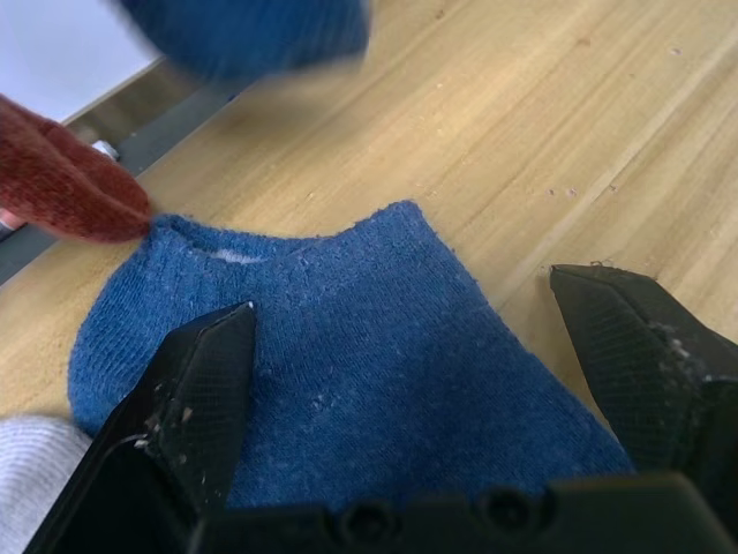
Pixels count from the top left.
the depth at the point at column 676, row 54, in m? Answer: I'd say 0.15 meters.
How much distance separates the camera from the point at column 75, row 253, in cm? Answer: 13 centimeters.
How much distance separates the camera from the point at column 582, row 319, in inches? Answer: Somewhere near 4 inches.
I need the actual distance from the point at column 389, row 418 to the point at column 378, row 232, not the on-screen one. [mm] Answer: Approximately 49 millimeters.
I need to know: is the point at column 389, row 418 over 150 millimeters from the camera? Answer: no
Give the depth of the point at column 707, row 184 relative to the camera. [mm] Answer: Estimated at 128 millimeters.
